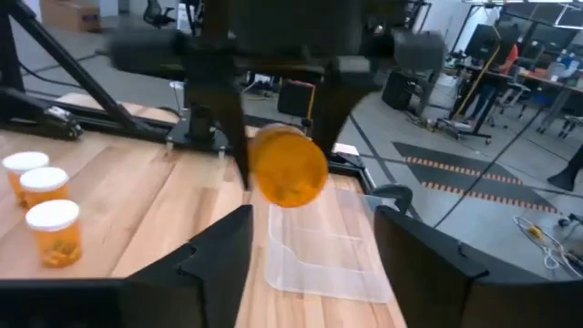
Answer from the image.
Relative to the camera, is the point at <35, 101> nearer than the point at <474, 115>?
Yes.
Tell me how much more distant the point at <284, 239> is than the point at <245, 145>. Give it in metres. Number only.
0.274
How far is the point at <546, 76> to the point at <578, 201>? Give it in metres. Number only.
2.444
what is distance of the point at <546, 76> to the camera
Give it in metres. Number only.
4.491
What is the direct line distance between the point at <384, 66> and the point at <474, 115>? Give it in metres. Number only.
4.651
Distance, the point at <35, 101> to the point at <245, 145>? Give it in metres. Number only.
0.559
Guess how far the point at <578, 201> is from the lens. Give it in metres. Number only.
3.060
